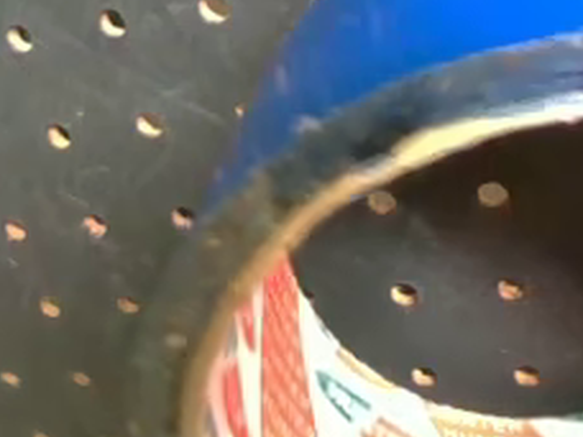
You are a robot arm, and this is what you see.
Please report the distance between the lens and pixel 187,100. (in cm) Around 14.3 cm.
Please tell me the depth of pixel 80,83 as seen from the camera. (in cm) Around 14.7 cm.
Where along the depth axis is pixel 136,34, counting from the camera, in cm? Around 13.9 cm.
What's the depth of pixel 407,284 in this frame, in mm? Around 153 mm.
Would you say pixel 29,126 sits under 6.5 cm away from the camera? No.
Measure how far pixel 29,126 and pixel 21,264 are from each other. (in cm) Around 3.4 cm.
